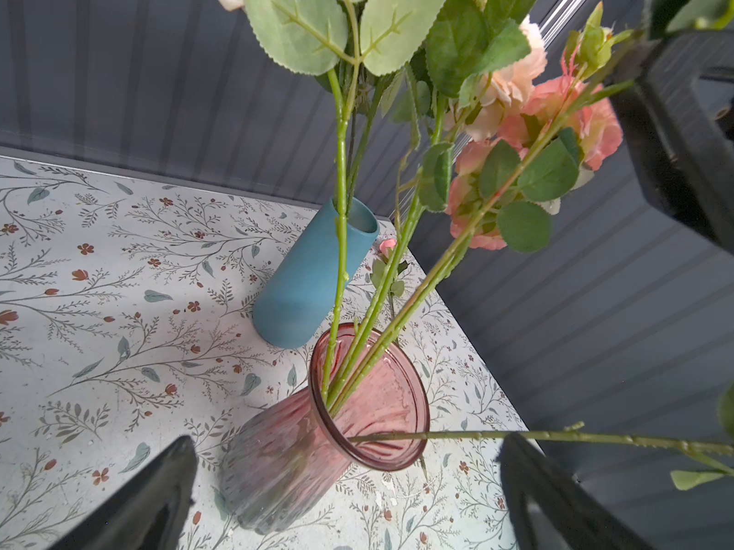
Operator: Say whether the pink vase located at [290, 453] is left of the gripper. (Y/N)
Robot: Y.
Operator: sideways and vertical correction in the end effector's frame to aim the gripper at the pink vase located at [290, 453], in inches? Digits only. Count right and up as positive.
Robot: [-1.8, -5.5]
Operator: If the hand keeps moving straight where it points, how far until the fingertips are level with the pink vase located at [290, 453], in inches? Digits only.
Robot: 3.8
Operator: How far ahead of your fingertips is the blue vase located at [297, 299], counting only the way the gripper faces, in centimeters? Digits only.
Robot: 27.5
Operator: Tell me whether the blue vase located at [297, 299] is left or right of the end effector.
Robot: left
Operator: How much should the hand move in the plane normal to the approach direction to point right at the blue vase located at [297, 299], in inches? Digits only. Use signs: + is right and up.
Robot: [-2.5, -4.5]
